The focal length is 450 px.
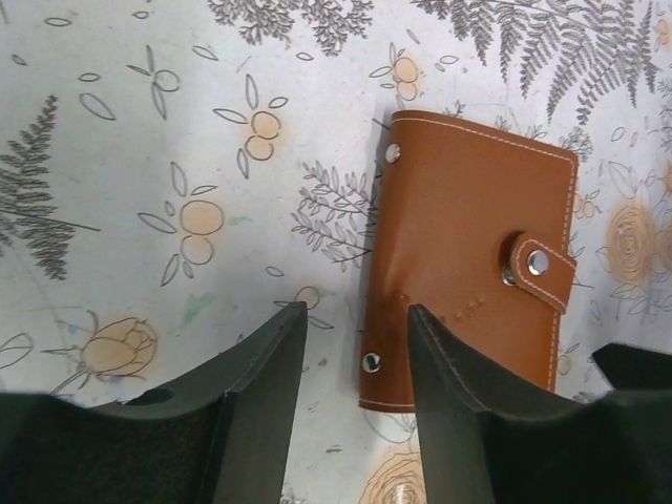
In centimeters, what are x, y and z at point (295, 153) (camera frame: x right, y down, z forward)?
(-1.3, -3.3, 15.3)

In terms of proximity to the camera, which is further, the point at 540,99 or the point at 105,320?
the point at 540,99

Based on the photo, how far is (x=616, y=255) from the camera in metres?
0.221

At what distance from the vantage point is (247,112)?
14.7 cm

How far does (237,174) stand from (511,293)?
104mm

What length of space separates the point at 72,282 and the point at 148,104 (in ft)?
0.181

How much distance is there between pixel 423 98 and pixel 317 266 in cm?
7.8

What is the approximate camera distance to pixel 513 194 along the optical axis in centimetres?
16.4

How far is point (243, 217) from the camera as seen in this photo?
146mm

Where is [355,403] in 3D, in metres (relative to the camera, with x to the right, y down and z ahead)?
(0.007, 0.055, 0.161)

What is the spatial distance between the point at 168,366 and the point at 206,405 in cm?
7.5

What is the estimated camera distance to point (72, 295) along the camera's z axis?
0.127 m

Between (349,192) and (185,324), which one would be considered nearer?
(185,324)

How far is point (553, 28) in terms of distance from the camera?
0.670 ft

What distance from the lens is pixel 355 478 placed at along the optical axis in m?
0.161

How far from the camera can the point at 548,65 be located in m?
0.203

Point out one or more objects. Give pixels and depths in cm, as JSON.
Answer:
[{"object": "card holder", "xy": [461, 252], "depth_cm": 15.6}]
